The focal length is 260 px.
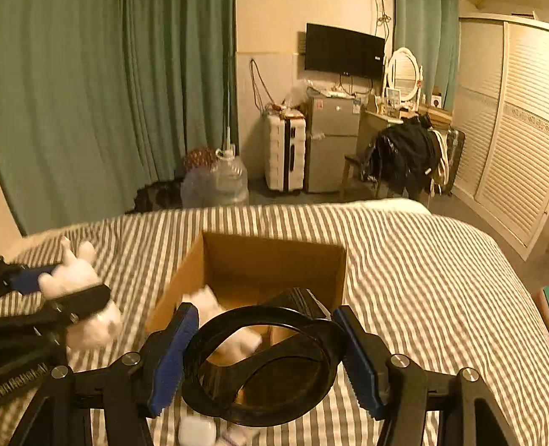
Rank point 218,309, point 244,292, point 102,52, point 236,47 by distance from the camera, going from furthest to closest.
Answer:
point 236,47 > point 102,52 > point 244,292 > point 218,309

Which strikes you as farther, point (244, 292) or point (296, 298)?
point (244, 292)

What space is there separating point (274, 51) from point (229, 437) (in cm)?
223.6

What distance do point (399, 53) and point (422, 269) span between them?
225.1cm

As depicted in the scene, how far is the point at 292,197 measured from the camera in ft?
6.589

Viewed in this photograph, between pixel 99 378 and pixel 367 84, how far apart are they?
2.459m

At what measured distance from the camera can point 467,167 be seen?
2051 mm

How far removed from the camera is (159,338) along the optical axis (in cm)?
7.9

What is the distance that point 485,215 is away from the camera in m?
1.855

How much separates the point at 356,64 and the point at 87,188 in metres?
2.168

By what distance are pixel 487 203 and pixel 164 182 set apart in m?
2.992

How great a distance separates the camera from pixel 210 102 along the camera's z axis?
1997mm

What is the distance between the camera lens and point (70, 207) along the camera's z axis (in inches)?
39.88

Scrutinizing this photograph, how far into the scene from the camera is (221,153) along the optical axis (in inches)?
65.91

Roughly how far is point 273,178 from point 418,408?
1911mm

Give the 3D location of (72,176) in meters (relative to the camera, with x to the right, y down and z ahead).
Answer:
(-1.023, -0.260, 1.025)

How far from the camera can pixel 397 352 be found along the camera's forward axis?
322 mm

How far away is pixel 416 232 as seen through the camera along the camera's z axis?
56.0 centimetres

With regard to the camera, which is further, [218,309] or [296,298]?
[218,309]

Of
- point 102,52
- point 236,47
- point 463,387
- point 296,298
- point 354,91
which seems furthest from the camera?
point 354,91

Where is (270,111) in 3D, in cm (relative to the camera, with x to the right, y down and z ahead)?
(-2.9, -85.4, 187.6)

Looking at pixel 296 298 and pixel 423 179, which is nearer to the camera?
pixel 296 298

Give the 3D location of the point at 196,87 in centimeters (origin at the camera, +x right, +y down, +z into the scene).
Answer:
(-63.5, -114.2, 190.5)
